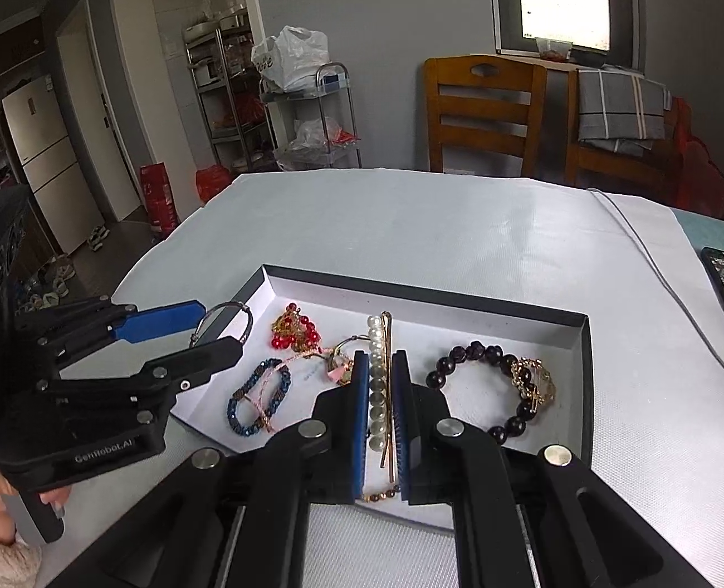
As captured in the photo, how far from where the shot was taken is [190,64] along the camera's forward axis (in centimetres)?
182.2

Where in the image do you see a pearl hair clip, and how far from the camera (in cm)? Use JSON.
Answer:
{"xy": [378, 388], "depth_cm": 12.4}

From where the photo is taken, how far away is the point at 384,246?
389 millimetres

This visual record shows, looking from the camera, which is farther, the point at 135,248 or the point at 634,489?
the point at 135,248

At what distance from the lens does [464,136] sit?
103.9 cm

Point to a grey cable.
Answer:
(676, 294)

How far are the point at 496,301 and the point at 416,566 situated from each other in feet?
0.642

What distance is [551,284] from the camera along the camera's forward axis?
0.304 metres

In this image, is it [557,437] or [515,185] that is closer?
[557,437]

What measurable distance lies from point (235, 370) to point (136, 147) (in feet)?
7.948

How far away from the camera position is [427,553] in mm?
159

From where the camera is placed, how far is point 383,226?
420mm

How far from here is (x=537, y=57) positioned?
2.733 feet

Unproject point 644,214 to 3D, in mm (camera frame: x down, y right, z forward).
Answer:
(-112, 409, 361)

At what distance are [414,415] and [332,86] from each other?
119.5cm

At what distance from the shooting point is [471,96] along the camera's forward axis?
98.6 centimetres

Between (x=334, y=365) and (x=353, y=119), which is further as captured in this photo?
(x=353, y=119)

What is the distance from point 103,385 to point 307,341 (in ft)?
0.624

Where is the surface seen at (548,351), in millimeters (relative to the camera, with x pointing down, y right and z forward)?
(49, 152, 247)
